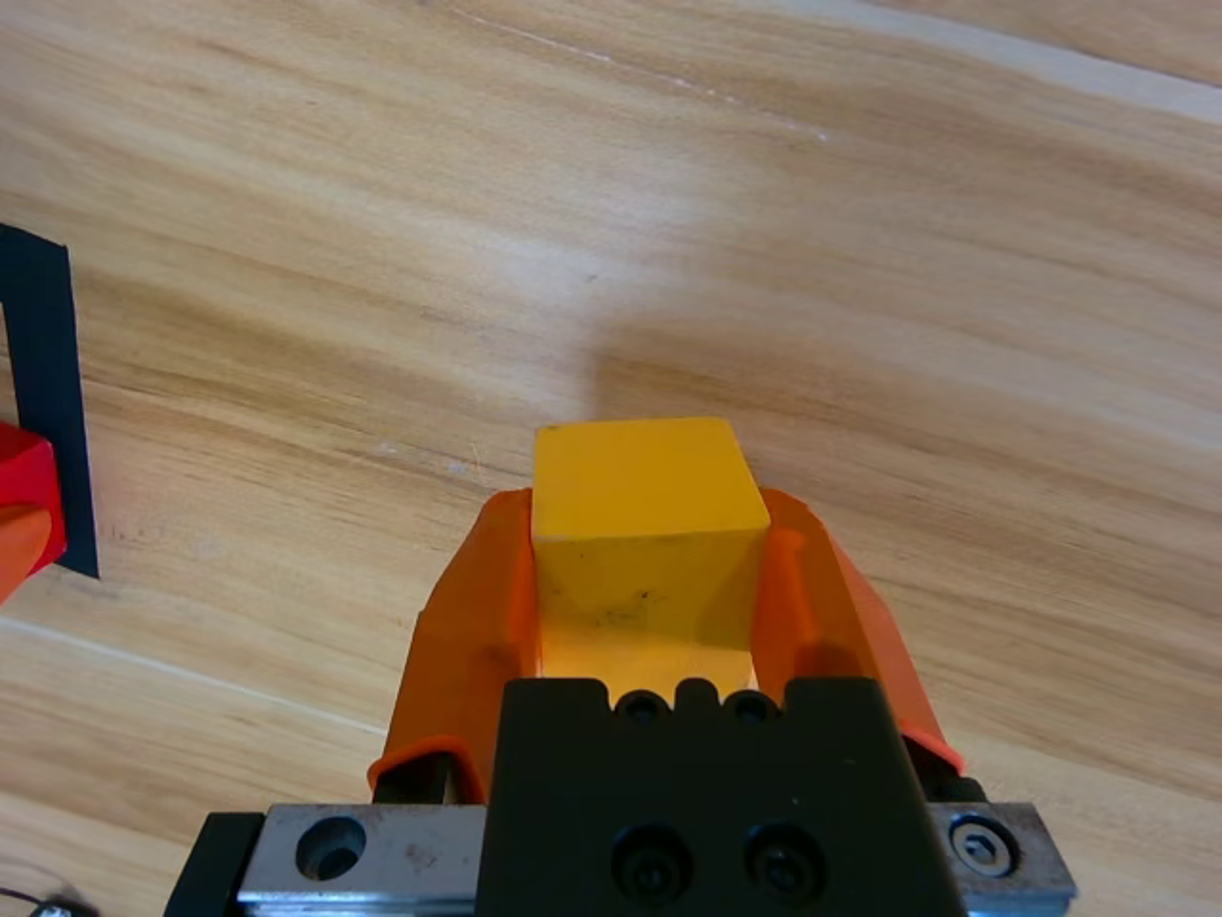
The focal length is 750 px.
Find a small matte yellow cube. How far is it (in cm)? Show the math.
Pixel: (652, 514)
Edges: (538, 564), (761, 553)
Apparent span = sqrt((761 - 538)^2 + (564 - 553)^2) = 223 px
Real span ≈ 3.8 cm
Depth = focal length * real span / apparent span = 750 * 3.8 / 223 = 12.8 cm
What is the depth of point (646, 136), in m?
0.152
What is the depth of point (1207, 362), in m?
0.154
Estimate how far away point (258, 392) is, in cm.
19.1
